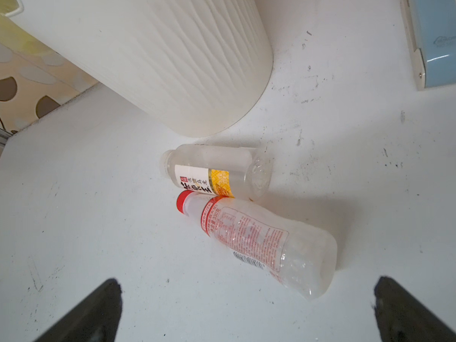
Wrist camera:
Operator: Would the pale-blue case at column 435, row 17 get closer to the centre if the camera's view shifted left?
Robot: no
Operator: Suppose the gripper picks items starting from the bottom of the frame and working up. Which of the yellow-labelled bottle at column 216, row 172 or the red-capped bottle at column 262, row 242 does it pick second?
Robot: the yellow-labelled bottle
